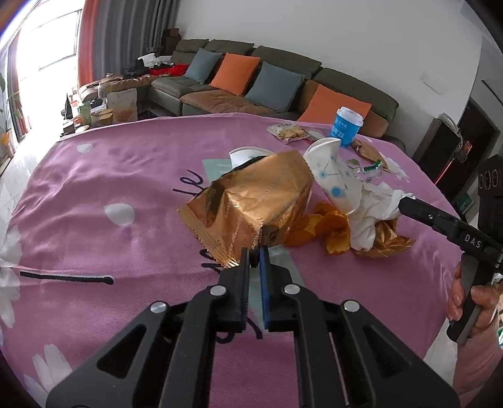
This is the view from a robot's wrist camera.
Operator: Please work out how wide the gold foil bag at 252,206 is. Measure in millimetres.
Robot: 58 millimetres
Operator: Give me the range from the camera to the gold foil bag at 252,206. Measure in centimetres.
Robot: 12 centimetres
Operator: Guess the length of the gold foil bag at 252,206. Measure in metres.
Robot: 0.09 metres
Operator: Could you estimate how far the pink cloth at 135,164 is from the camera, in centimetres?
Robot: 19 centimetres
